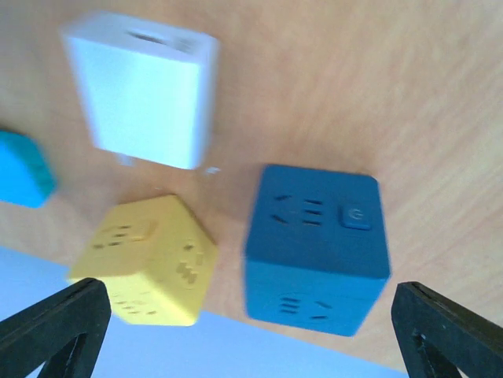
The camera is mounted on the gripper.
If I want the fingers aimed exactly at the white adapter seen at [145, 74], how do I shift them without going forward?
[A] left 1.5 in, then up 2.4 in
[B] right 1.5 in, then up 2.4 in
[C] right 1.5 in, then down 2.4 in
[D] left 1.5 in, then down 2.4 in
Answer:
A
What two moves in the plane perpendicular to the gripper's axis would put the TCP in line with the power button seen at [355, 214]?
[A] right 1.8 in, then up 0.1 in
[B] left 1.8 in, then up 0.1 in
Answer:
A
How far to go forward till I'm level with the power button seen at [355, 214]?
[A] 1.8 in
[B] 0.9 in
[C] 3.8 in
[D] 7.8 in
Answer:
A
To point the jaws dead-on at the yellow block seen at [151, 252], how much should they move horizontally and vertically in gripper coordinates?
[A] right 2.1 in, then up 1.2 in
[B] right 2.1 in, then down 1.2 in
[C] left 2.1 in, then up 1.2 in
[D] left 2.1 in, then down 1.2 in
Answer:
D
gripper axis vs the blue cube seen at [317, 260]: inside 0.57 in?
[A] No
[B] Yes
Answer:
A
